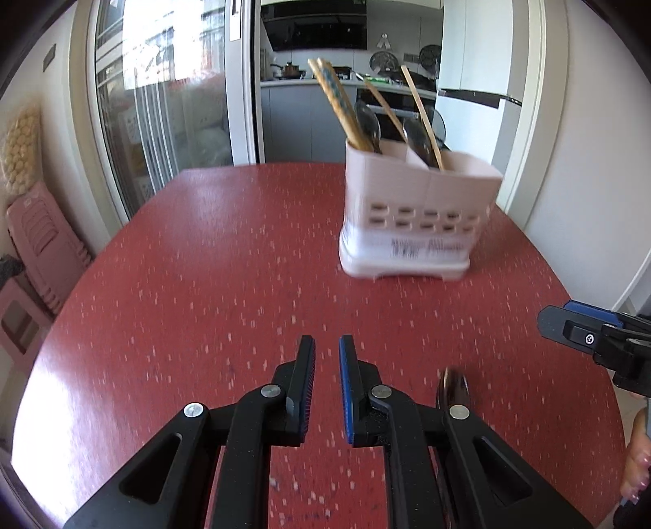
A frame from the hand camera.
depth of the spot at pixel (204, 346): 0.201 m.
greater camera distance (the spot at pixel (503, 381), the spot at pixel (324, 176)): The spot at pixel (324, 176).
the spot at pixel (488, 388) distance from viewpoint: 0.173 m.
